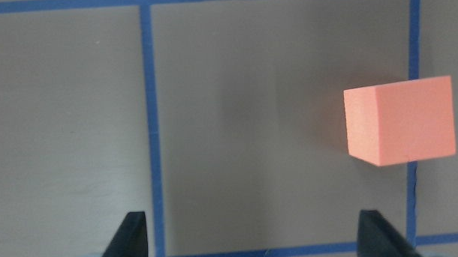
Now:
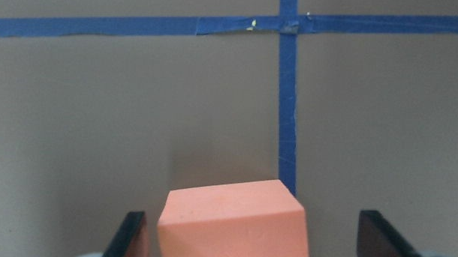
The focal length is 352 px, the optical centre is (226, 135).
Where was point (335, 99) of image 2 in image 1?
[443, 29]
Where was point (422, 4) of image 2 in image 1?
out of view
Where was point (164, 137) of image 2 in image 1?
[341, 56]
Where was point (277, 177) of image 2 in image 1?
[408, 79]
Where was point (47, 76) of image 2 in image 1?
[272, 20]
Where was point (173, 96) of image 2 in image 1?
[346, 30]
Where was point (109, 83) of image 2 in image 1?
[308, 23]
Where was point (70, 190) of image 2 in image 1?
[284, 91]
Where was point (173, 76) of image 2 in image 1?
[346, 17]
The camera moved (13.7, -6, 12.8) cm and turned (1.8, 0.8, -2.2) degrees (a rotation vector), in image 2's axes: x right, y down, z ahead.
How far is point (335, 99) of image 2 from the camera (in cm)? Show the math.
In image 1: (443, 29)
Lens distortion: small
Without the rotation = (443, 29) rotated by (-1.8, -0.8, 2.2) degrees = (438, 50)
Shift in x = 438 - 335 = 103 px
Pixels from centre = 438 - 226 = 212 px
Depth = (focal length · move right - pixels from centre · move ahead) / shift = (352 · 13.7 - 212 · 12.8) / 103 = (4822.4 - 2713.6) / 103 = 2108.8 / 103 = 20.5 cm
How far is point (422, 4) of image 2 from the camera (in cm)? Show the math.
In image 1: out of view, so can't triangulate
Depth ≈ 19.4 cm
